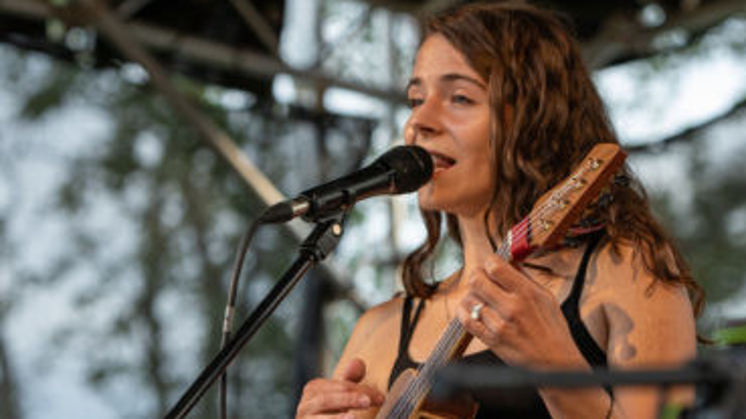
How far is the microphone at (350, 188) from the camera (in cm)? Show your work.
Opposite edges: (263, 223), (422, 147)
Actual size across the line of sight ≈ 16.0 cm
Size in pixels = √((422 − 263)² + (223 − 147)²) = 176 px
Focal length ≈ 2470 px
Depth = focal length × actual size ÷ size in pixels = 2470 × 16.0 ÷ 176 = 224.5 cm
